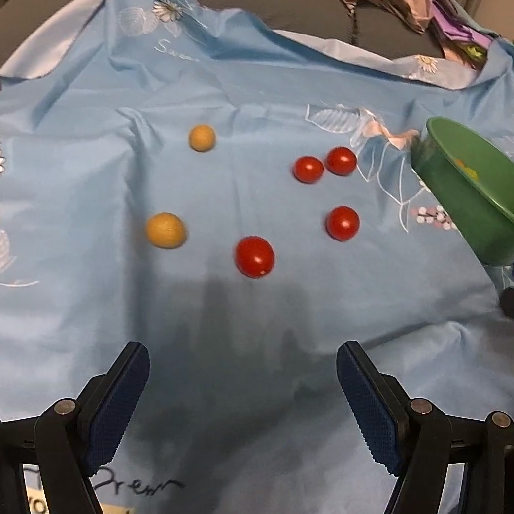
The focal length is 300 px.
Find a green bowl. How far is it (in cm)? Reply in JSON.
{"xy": [499, 213], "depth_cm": 19.7}
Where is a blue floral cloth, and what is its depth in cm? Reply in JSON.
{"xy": [18, 272], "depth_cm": 17.8}
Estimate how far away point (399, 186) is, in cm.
27.1
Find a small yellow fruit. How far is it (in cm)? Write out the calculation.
Position in the image: (166, 230)
Edges: (146, 230), (186, 230)
Size in the image = 186 − 146 = 40 px
Real size ≈ 2.8 cm
Distance = focal length × real size ÷ size in the image = 300 × 2.8 ÷ 40 = 21.0 cm
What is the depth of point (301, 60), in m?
0.506
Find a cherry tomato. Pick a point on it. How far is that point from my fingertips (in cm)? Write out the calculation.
Where the fingertips would meet: at (245, 343), depth ≈ 13.1 cm
Cherry tomato: at (253, 250), depth ≈ 19.8 cm
Ahead = object depth − fingertip depth = 19.8 − 13.1 = 6.7 cm
Right of the fingertips ≈ 0.5 cm
Down from the fingertips ≈ -4.4 cm
Distance = √(ahead² + right² + down²) = √(6.7² + 0.5² + (-4.4)²) = 8.0 cm
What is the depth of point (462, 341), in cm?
16.2
